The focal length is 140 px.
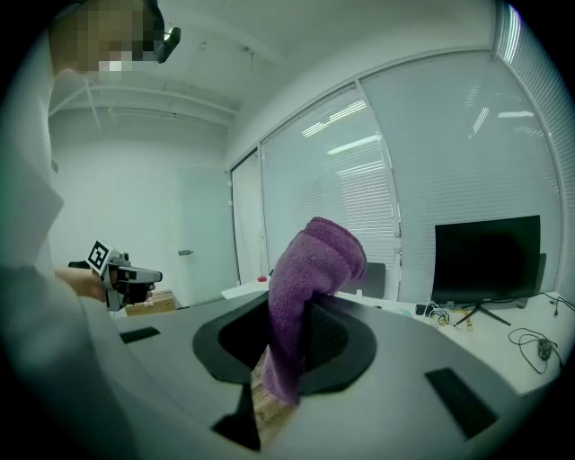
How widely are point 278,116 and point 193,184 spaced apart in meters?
1.614

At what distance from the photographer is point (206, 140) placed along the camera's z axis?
1959 mm

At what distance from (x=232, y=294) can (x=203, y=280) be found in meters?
1.300

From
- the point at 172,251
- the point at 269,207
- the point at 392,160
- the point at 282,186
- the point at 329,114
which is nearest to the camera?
the point at 392,160

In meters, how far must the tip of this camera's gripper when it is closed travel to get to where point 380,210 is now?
0.859

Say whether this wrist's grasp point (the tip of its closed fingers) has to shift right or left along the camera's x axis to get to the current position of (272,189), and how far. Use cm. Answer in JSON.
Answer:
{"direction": "left", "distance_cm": 17.2}

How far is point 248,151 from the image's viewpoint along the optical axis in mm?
1676

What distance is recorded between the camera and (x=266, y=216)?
1.507 meters

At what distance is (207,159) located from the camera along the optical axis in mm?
1987

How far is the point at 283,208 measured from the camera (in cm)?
131.7

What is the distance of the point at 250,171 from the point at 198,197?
0.936 meters

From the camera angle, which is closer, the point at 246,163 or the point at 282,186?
the point at 282,186

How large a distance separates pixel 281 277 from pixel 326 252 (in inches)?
1.40

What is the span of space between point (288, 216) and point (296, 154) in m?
0.575

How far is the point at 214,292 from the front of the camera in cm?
197.5

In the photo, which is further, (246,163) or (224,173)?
(224,173)

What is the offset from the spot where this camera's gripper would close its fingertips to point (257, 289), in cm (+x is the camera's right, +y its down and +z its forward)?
(-26.5, 47.3, 97.1)

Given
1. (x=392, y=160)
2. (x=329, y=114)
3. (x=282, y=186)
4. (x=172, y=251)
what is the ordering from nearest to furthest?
(x=392, y=160), (x=329, y=114), (x=282, y=186), (x=172, y=251)

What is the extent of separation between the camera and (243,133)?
1.763 metres

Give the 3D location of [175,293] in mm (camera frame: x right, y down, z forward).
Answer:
(-1755, 1015, 1618)

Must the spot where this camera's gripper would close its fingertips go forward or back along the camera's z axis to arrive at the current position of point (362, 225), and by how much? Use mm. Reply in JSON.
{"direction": "forward", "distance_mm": 716}

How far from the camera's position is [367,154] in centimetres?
75.9

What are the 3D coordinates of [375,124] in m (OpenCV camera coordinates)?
(0.570, -0.681, 0.681)

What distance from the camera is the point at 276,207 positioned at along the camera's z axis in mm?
1390

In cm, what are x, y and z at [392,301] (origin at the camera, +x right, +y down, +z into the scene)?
(63.6, 45.9, 66.6)

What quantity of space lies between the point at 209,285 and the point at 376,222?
2393 mm

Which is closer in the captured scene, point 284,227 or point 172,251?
point 284,227
